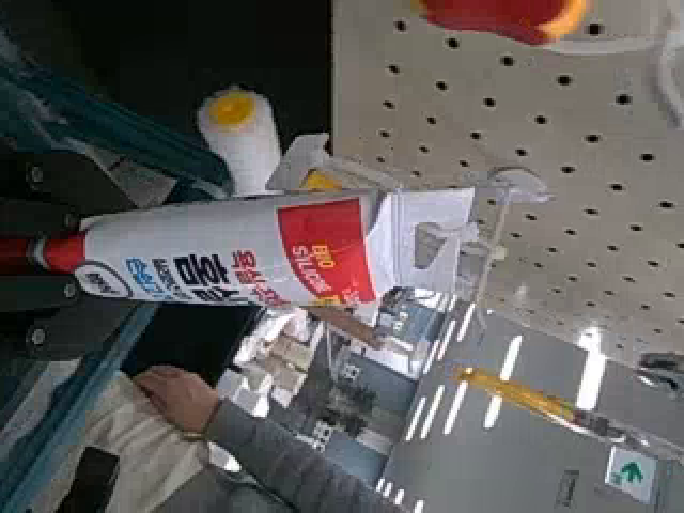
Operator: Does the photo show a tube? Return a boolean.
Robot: True
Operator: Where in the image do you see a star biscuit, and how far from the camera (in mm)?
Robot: Can't see any star biscuit
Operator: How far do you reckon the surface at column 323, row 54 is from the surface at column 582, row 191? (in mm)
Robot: Approximately 185 mm
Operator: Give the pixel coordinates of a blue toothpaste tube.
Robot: Blue toothpaste tube not found
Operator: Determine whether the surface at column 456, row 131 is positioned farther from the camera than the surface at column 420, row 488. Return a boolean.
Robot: False
